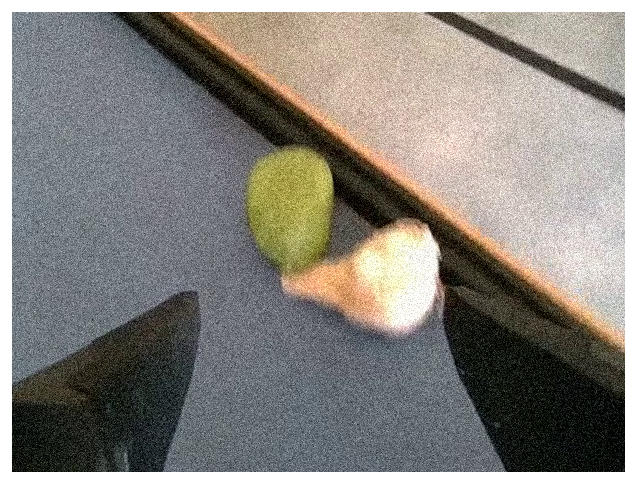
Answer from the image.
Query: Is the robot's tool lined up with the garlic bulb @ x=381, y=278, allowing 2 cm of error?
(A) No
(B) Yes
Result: (A)
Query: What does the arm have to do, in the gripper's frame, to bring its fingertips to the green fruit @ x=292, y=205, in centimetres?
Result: left: 0.3 cm, up: 0.3 cm, forward: 9.4 cm
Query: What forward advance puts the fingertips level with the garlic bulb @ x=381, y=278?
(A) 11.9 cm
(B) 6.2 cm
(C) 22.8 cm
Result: (B)
